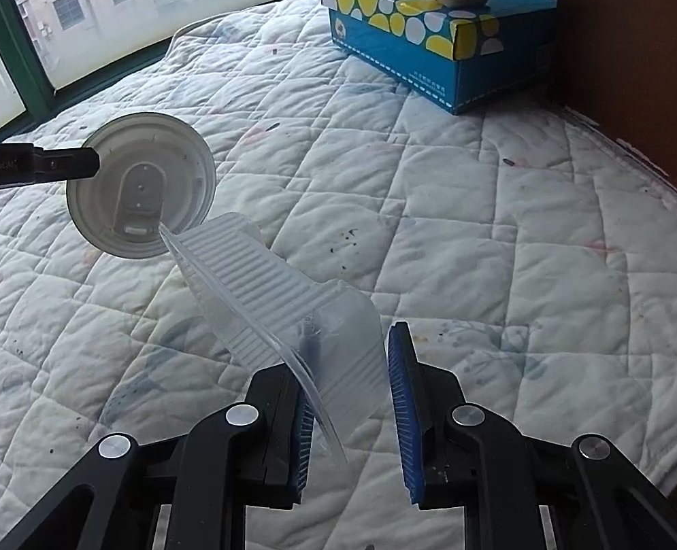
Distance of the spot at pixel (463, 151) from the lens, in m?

0.305 meters

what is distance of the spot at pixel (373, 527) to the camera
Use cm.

16.7 centimeters

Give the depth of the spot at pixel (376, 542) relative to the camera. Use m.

0.162 meters

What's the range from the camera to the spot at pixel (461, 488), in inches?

2.7 inches

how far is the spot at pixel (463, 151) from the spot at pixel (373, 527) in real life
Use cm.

26.6 centimeters

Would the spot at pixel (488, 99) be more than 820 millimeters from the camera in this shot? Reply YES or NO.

NO

